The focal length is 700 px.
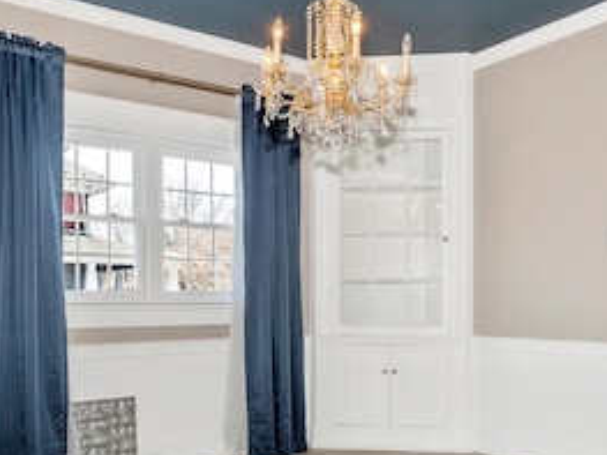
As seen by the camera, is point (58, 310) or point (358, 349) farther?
point (358, 349)

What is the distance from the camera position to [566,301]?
4.31 meters

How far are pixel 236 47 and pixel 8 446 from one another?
2.94 metres

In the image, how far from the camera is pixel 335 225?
5.29 meters

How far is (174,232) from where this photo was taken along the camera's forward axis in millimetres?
4853

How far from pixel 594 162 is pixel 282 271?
2.18 m

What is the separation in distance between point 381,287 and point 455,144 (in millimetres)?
1185

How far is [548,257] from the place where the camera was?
14.7ft

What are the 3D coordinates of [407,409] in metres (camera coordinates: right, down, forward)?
(0.77, 1.34, 4.97)

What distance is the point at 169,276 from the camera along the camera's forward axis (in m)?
4.81

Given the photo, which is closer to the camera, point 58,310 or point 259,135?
point 58,310

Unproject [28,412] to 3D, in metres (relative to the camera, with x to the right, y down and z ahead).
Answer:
(-1.48, 1.03, 3.97)

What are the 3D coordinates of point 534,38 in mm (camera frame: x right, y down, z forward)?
(1548, -1240, 4687)

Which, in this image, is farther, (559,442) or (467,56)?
(467,56)

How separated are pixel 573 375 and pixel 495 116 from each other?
6.31ft

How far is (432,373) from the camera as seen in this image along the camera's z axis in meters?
4.97

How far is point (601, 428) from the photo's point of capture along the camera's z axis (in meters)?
3.98

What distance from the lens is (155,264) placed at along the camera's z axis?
4.74 meters

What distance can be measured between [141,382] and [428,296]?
2.09 metres

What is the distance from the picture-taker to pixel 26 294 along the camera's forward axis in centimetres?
405

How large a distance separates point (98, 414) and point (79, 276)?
0.85 m
